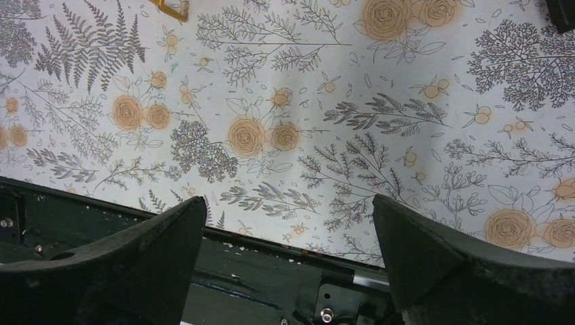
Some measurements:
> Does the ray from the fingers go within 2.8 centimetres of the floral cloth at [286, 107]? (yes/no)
No
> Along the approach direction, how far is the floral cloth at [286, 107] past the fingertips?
About 5.8 inches
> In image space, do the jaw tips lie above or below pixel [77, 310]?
Above
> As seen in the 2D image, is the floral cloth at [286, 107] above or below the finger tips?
Above
